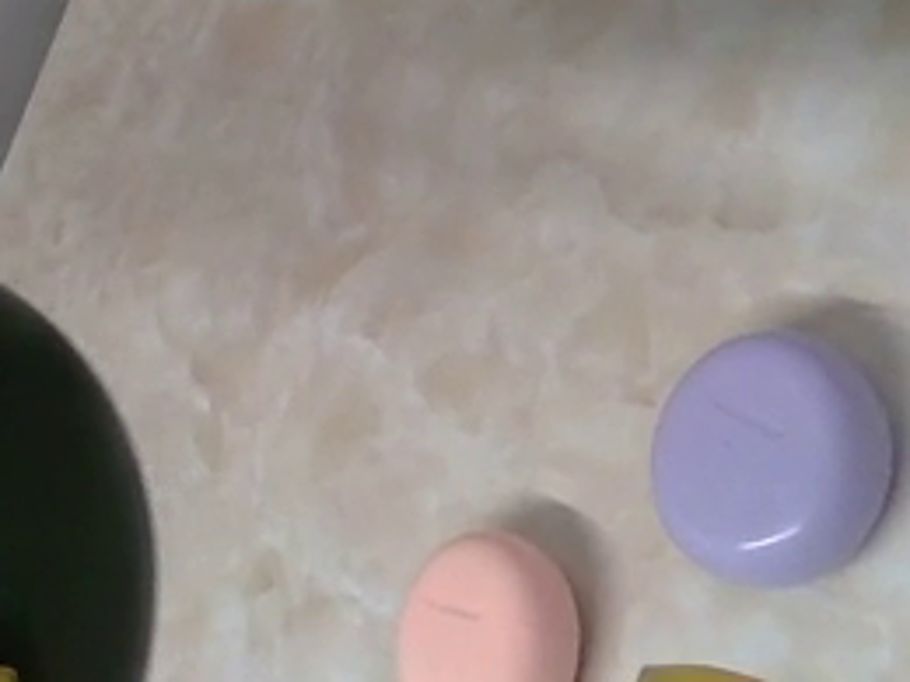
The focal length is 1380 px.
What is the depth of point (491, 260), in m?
0.37
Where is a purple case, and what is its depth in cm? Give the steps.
Pixel: (778, 456)
Endpoints: (775, 330), (775, 585)
Size in pixels = 585 - 330 = 255 px
True size ≈ 4.8 cm
Distance from the camera = focal length · true size / size in pixels = 1380 · 4.8 / 255 = 26.0 cm
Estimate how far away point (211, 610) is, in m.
0.42
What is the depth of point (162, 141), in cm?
57.3
